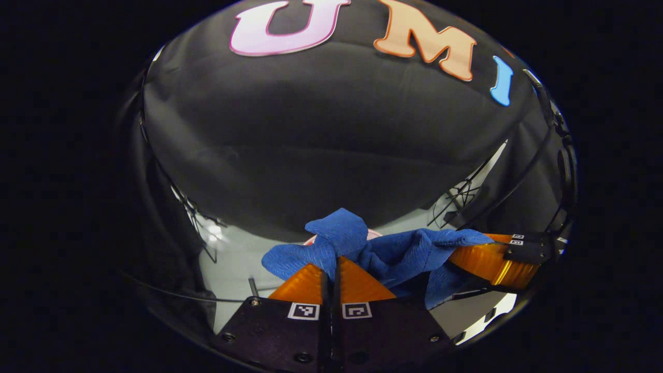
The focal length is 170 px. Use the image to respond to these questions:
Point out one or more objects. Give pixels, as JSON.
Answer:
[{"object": "blue knitted garment", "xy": [384, 250]}]

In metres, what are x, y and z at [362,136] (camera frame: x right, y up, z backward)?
(0.083, 0.165, -0.425)

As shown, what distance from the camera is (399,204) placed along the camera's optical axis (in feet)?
2.327

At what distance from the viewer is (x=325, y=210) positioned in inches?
26.62

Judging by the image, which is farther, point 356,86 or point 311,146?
point 311,146

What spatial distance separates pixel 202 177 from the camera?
462mm

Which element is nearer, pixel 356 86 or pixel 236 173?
pixel 356 86

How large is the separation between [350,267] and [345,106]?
38.3 centimetres

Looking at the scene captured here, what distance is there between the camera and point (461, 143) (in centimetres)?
42.1

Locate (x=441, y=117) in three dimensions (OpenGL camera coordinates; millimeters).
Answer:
(332, 250, -376)

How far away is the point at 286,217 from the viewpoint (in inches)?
27.13

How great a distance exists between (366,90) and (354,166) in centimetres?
26.0

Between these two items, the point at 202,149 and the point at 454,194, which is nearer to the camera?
the point at 202,149

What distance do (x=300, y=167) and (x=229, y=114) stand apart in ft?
0.897

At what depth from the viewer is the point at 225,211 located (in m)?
0.618

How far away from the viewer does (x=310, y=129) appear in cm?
39.7

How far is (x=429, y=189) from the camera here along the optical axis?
0.632m

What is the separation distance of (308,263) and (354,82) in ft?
1.328
